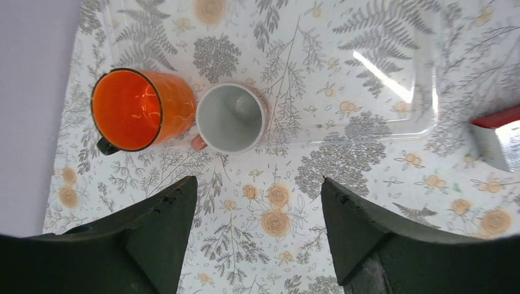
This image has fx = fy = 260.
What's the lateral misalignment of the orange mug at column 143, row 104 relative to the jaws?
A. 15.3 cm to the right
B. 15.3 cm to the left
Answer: B
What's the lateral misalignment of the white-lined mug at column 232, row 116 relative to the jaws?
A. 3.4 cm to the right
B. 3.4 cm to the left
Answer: B
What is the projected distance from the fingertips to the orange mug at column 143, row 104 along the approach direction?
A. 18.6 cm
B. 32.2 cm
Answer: A
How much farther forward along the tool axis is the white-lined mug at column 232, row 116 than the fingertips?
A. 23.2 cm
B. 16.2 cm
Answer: B
